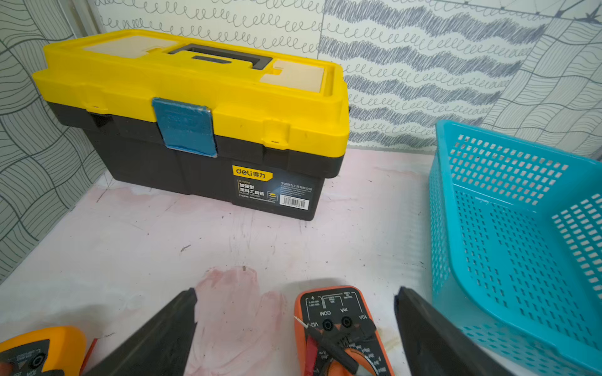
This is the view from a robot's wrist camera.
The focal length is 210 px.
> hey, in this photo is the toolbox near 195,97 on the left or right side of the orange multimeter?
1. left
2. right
1
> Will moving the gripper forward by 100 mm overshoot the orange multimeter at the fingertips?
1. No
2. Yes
2
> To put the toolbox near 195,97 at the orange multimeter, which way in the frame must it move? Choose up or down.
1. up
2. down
2
